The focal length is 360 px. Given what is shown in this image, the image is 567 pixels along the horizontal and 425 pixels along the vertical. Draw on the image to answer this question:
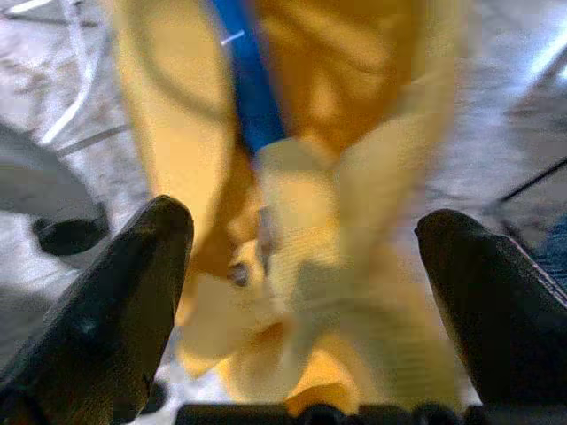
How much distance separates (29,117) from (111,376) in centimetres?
108.4

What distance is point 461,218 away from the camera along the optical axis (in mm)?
97

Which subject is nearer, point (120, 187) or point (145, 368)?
point (145, 368)

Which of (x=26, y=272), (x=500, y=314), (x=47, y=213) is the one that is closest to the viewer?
(x=500, y=314)

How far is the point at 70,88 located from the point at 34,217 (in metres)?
0.66

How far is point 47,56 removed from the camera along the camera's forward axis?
981 millimetres

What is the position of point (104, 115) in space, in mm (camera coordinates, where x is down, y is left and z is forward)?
(-242, 471, 931)

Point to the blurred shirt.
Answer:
(355,176)

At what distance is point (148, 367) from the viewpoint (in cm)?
7.4

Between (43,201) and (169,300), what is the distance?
1.410ft

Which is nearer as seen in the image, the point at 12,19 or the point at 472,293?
the point at 472,293

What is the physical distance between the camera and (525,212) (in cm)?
97.4

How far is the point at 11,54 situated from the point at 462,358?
1270 mm

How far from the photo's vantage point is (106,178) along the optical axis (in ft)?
2.85

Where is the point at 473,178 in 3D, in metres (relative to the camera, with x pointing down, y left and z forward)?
(-0.083, -0.534, 1.003)

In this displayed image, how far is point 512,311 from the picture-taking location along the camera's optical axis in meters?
0.07

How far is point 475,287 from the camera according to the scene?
0.07 metres

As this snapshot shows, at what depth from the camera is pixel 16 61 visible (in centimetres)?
96.5
